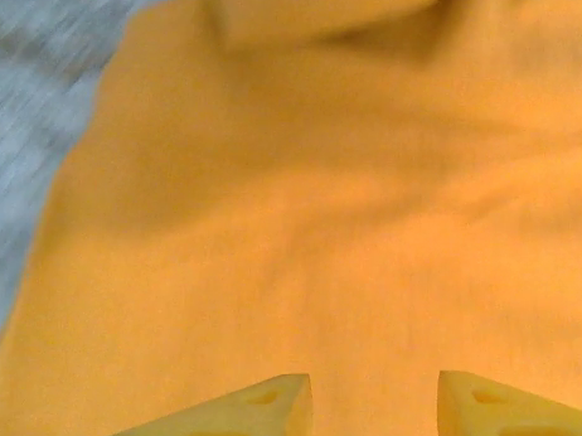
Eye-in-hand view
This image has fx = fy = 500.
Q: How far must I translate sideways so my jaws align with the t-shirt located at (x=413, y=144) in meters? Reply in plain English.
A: It comes to 0.012 m to the right.
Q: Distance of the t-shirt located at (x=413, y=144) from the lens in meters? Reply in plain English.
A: 0.140 m, roughly.
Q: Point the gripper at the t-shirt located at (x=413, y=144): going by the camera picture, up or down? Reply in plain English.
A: Go up.
